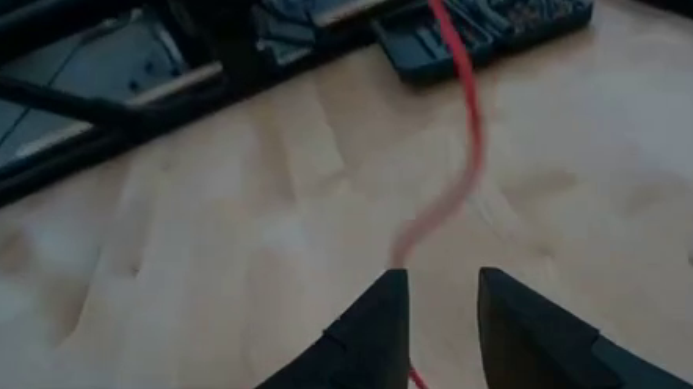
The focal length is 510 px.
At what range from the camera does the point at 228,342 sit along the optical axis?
30.2cm

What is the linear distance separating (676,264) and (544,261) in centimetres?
6.1

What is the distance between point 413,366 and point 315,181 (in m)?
0.193

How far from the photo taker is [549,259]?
0.844 feet

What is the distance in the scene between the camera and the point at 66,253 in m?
0.462

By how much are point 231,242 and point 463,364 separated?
20.8cm

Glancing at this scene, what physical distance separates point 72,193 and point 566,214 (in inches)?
19.58

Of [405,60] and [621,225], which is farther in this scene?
[405,60]

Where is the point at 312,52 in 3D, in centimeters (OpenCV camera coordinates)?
(-3.6, -16.0, 58.1)

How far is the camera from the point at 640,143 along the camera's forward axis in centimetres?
29.7

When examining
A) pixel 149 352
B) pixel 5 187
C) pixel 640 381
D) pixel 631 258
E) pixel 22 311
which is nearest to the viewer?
pixel 640 381

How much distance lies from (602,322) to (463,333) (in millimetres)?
64

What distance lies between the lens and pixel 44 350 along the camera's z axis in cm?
36.4

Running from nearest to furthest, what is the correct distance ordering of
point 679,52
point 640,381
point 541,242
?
point 640,381, point 541,242, point 679,52

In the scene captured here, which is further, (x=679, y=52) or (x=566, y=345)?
(x=679, y=52)

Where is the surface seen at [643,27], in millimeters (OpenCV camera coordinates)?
(246, -139, 399)

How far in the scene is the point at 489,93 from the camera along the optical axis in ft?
1.336

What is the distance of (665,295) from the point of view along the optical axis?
21.7cm

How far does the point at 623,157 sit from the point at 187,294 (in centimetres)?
29.4

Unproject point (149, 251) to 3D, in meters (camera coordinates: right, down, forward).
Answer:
(-0.152, 0.045, 0.412)

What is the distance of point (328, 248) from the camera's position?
0.332 m

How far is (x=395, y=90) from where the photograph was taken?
470 millimetres

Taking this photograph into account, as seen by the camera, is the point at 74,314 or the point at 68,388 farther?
the point at 74,314
